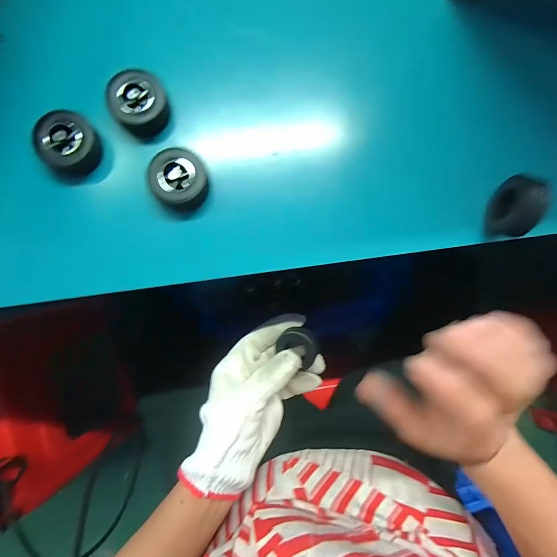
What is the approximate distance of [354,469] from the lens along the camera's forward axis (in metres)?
0.29

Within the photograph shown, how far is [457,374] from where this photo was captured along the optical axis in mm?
157

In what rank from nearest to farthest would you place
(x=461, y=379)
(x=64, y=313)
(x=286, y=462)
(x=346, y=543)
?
(x=461, y=379) → (x=346, y=543) → (x=286, y=462) → (x=64, y=313)

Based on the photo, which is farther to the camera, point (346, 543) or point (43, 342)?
point (43, 342)

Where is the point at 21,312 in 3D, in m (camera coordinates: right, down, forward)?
(-0.458, 0.061, 0.552)

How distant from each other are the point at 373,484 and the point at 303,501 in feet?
0.22

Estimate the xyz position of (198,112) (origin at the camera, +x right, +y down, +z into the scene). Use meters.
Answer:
(-0.112, -0.232, 0.432)

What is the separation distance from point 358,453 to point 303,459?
0.178 feet

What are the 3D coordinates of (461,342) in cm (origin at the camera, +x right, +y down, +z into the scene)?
(9.6, 3.4, 16.2)

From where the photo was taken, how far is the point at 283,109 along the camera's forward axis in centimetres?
49.0

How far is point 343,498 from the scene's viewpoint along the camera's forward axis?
26.7 centimetres

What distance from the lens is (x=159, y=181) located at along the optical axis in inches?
7.83

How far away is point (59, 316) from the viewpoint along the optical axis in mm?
615

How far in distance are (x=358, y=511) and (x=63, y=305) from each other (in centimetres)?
62.7

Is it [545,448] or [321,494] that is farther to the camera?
[545,448]

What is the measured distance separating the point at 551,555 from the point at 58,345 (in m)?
0.76

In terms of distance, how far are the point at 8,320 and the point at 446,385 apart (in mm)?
666

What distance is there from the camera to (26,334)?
567 mm

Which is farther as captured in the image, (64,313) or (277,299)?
(277,299)

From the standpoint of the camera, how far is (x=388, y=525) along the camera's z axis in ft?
0.82

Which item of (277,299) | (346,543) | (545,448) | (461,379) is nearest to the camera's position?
(461,379)

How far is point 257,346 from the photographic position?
29.0 cm

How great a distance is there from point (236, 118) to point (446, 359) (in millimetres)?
450
